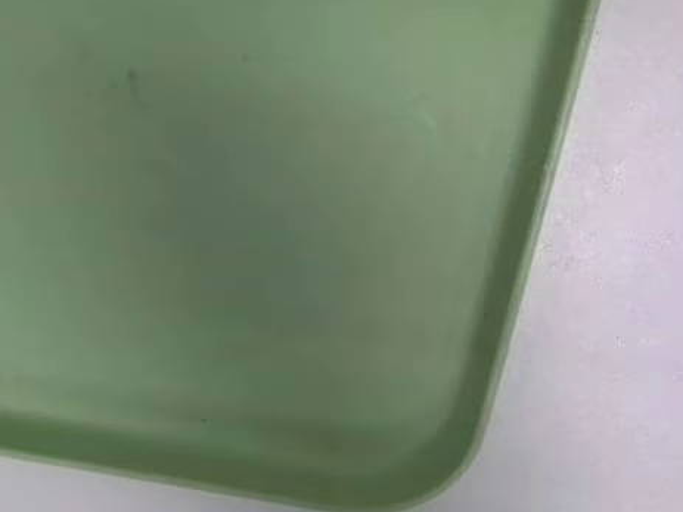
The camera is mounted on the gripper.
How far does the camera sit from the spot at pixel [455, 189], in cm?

26.0 centimetres

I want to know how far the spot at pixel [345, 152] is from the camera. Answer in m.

0.256 metres

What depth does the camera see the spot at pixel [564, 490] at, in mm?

297 millimetres

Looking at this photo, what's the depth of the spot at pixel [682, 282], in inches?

10.8 inches

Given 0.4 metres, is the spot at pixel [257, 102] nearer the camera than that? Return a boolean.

true

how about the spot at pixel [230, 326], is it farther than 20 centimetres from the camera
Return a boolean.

true

